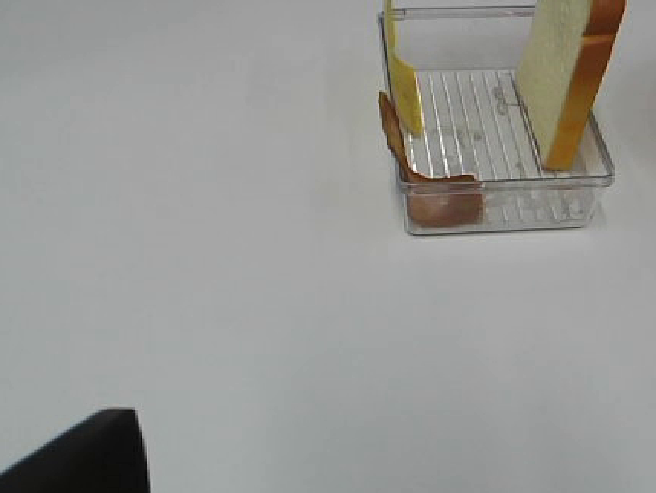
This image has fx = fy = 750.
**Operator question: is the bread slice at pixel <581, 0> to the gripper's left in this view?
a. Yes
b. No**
b

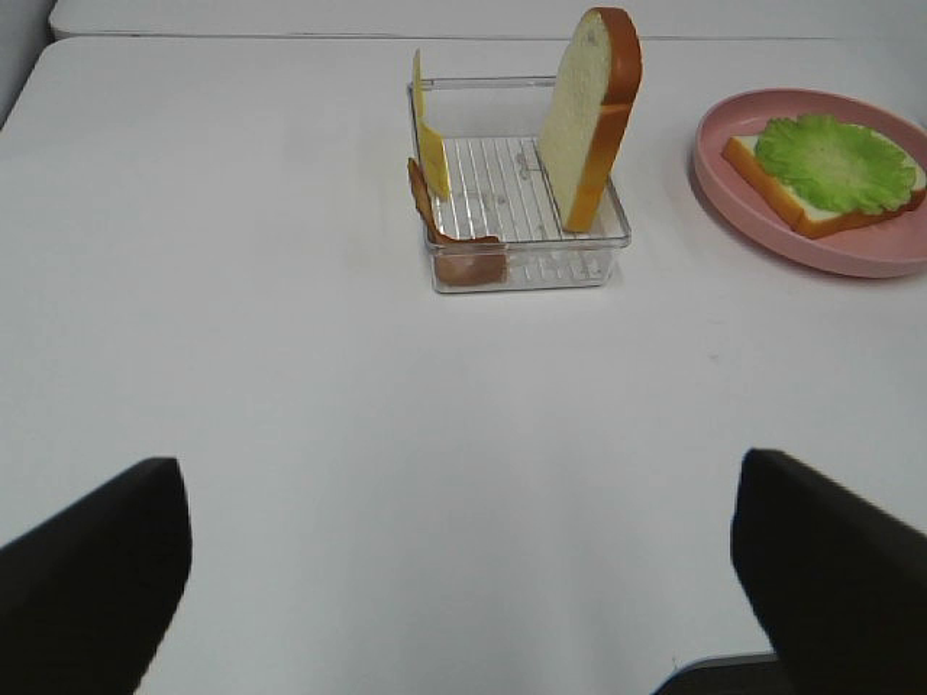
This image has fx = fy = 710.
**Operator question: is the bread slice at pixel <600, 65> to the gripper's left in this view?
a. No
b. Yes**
a

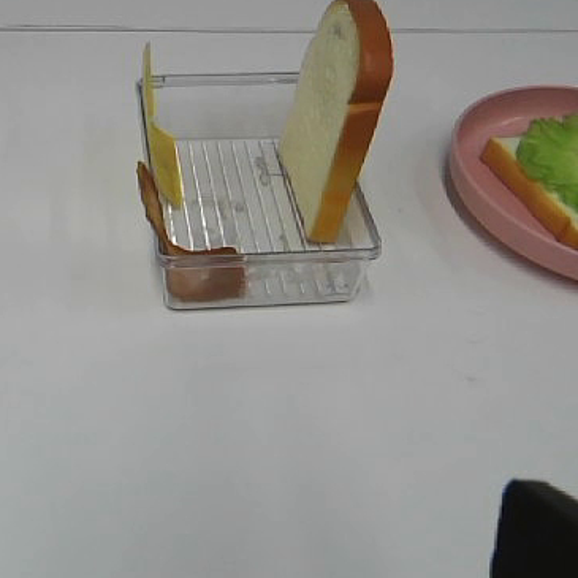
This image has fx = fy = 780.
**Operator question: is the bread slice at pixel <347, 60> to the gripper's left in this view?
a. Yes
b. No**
b

